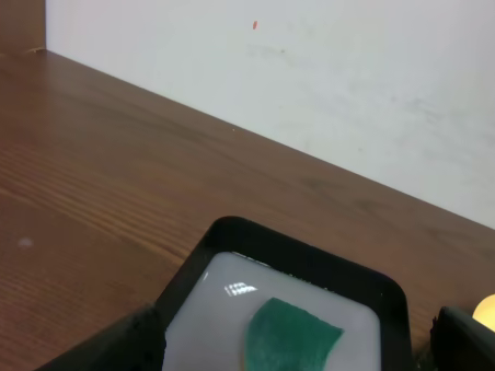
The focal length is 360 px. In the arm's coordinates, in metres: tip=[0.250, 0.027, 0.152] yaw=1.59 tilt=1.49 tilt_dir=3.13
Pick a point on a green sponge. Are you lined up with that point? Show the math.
Green sponge: at (290, 339)
Going straight down, the gripper lands: below the image
Offset right in the image ≈ 0.041 m
Offset up in the image ≈ 0.099 m
Image right, in the arm's axes = (cos(yaw), sin(yaw)) = (cos(1.59), sin(1.59)) = (-0.019, 1.000)
Image up, in the arm's axes = (-sin(yaw), cos(yaw)) = (-1.000, -0.019)
Move = offset right * image right + offset up * image up = 0.041 * (-0.019, 1.000) + 0.099 * (-1.000, -0.019) = (-0.100, 0.039) m
Target = tip + move = (0.250, 0.027) + (-0.100, 0.039) = (0.150, 0.066) m
Length of the move = sqrt((-0.100)^2 + 0.039^2) = 0.107 m
Lined up (within 0.02 m)? 0.107 >= 0.02, so no
